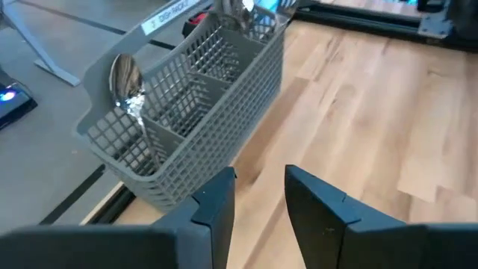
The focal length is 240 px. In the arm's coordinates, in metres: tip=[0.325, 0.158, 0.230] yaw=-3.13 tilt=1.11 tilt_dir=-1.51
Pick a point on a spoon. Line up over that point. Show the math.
Spoon: at (128, 84)
Where the gripper would land: below the image
Error right in the image ≈ -0.139 m
Error up in the image ≈ 0.161 m
Image right, in the arm's axes = (cos(yaw), sin(yaw)) = (cos(-3.13), sin(-3.13)) = (-1.000, -0.012)
Image up, in the arm's axes = (-sin(yaw), cos(yaw)) = (0.012, -1.000)
Move = error right × image right + error up × image up = -0.139 × (-1.000, -0.012) + 0.161 × (0.012, -1.000) = (0.141, -0.159) m
Target = tip + move = (0.325, 0.158) + (0.141, -0.159) = (0.466, -0.001) m
Distance to move = √(0.141² + (-0.159)²) = 0.213 m
Lined up before moving (within 0.02 m)? 0.213 ≥ 0.02, so no
